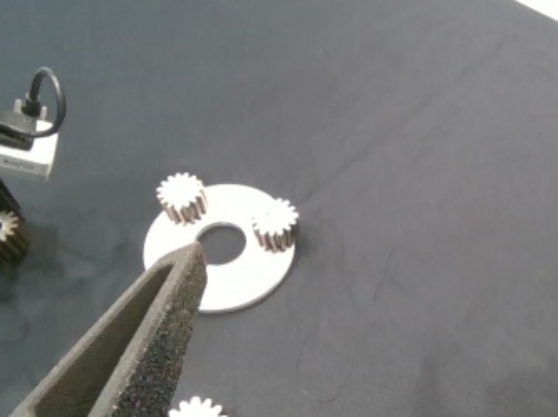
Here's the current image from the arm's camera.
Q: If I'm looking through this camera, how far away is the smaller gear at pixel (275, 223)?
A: around 0.486 metres
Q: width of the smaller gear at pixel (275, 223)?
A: around 0.042 metres
